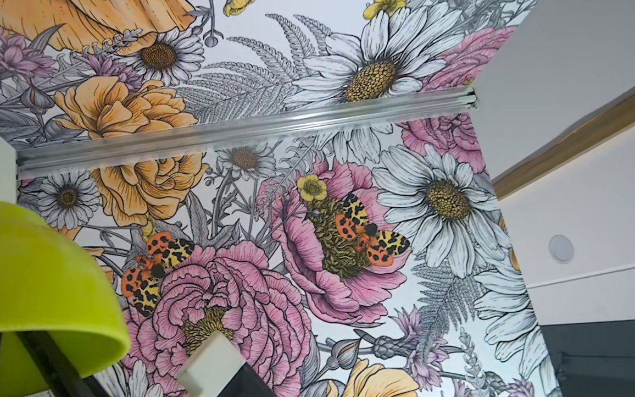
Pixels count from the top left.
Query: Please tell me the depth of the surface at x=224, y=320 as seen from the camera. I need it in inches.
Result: 26.1 in
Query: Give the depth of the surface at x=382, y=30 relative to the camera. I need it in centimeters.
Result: 65.5 cm
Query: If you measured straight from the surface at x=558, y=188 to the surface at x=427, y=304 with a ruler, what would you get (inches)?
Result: 62.5 in
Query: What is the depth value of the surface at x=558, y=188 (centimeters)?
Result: 201.4 cm
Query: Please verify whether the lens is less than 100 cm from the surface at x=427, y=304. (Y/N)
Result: Y
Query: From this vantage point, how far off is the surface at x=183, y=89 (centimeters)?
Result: 63.3 cm
